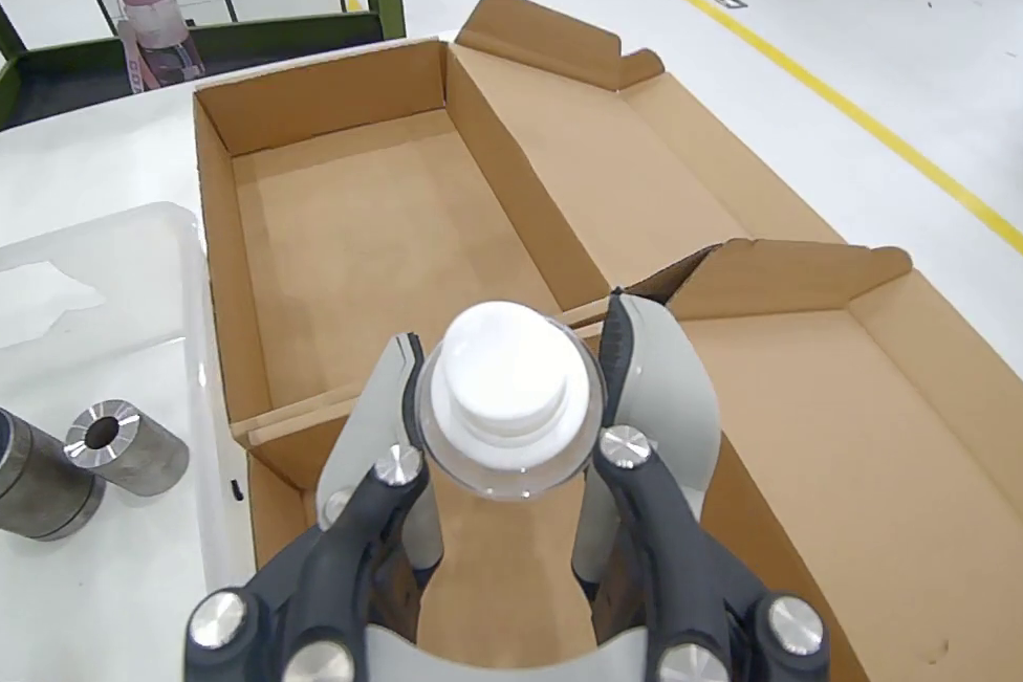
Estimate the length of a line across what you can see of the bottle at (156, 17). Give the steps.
Actual size ~ 7.2 cm
Endpoints: (131, 26), (179, 10)
Apparent size = sqrt((179 - 131)**2 + (26 - 10)**2) = 51 px
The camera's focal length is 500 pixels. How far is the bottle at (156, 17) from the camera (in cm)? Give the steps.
Distance = focal length * actual size / apparent size = 500 * 7.2 / 51 = 70.6 cm
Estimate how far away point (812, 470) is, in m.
0.244
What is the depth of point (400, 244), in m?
0.389
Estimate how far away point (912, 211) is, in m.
1.368
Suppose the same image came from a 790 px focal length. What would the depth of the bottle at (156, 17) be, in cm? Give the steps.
Distance = focal length * actual size / apparent size = 790 * 7.2 / 51 = 111.5 cm
